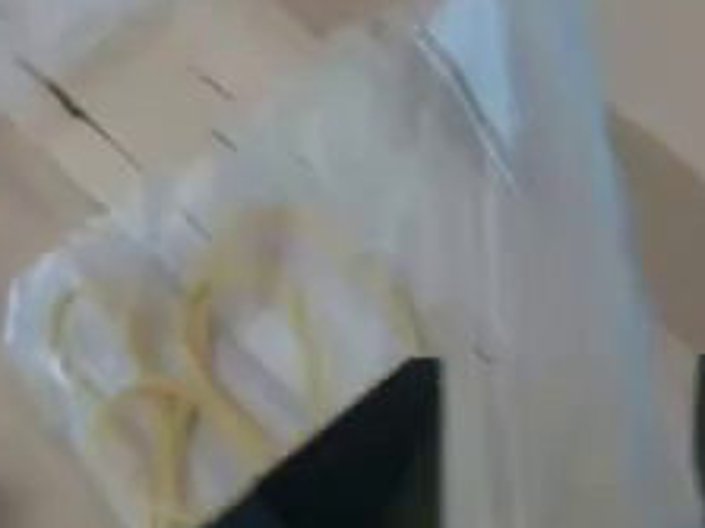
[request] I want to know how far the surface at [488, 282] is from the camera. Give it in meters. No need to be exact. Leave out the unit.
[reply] 0.21
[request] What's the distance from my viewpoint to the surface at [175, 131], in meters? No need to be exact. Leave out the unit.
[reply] 0.23
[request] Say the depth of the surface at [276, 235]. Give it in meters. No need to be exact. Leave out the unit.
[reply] 0.22
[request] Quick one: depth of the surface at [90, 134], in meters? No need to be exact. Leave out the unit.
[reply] 0.23
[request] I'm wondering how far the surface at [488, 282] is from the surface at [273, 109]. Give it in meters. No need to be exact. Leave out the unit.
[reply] 0.06
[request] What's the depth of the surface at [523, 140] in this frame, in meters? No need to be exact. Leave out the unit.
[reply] 0.21
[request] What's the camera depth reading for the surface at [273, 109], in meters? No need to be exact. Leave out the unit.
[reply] 0.22
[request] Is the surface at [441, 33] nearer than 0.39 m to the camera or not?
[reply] yes
